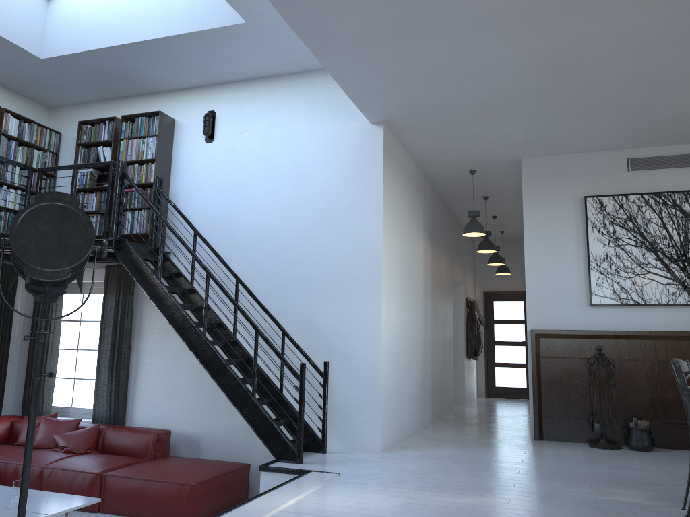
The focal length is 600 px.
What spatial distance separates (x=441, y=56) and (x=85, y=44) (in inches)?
153

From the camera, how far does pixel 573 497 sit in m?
4.08

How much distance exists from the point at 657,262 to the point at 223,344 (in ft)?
15.6

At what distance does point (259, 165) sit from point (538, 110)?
9.86ft

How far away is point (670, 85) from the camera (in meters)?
5.27

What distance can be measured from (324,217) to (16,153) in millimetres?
3856

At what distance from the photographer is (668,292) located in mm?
6501

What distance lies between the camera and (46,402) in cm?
695

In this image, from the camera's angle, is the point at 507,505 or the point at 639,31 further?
the point at 639,31

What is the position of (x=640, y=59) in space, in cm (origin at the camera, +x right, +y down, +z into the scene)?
(238, -141, 481)

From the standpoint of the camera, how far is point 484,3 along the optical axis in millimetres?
4080

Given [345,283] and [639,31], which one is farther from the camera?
[345,283]

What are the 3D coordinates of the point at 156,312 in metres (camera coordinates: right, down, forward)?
(-2.14, 0.88, 6.78)

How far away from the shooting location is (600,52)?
4.71 meters

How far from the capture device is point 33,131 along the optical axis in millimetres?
7346

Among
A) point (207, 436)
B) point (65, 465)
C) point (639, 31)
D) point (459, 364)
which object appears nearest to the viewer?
point (639, 31)

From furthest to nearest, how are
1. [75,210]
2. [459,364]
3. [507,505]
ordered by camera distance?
[459,364], [507,505], [75,210]

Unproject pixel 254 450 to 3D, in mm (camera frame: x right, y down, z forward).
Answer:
(-925, 2200, 6092)

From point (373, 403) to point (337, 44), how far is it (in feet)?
10.9

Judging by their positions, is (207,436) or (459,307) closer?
(207,436)

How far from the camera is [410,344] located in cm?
698

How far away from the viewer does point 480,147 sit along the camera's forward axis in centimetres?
700

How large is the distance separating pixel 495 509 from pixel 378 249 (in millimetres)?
2857
